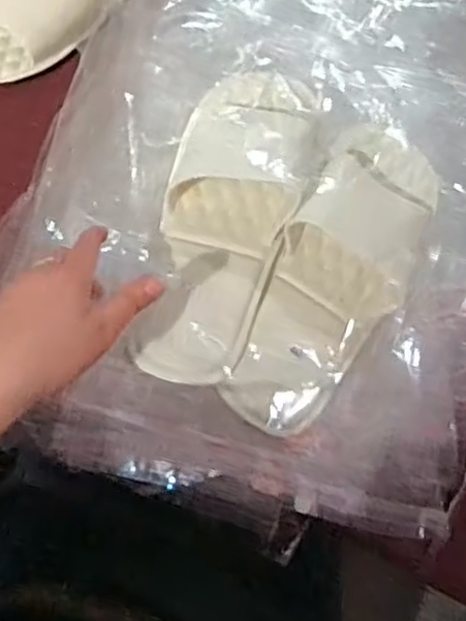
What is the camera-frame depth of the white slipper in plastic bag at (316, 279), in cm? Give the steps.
Opposite edges: (395, 132), (271, 436)
Real span across the line of sight ~ 26.5 cm
Span in the image = sqrt((395 - 271)**2 + (436 - 132)**2) = 328 px
Focal length ~ 660 px
Depth = focal length * real span / span in the image = 660 * 26.5 / 328 = 53.3 cm
